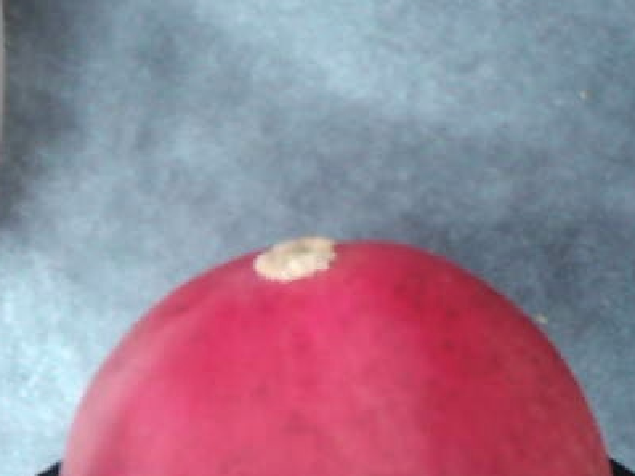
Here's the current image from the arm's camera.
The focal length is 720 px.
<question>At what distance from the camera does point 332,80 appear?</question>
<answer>13.4 centimeters.</answer>
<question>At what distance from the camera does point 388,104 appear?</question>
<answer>13.2 centimeters.</answer>
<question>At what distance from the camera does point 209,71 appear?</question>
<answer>14.1 centimeters.</answer>
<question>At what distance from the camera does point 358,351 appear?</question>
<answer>8.1 centimeters.</answer>
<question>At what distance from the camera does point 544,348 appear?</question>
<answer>9.2 centimeters.</answer>
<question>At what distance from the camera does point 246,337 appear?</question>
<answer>8.5 centimeters.</answer>
